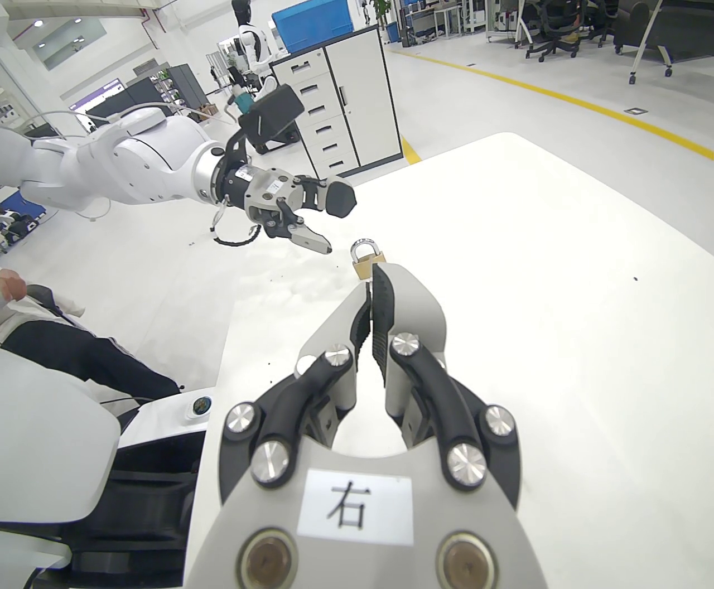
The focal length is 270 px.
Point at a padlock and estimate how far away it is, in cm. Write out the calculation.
Location: (363, 264)
Opposite edges: (353, 264), (380, 251)
Size in the image = √((380 − 353)² + (264 − 251)²) = 30 px
Physical size ≈ 4.1 cm
Depth = focal length × physical size / size in the image = 270 × 4.1 / 30 = 36.9 cm
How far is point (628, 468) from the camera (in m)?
0.173
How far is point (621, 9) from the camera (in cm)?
241.0
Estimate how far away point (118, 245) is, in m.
2.674
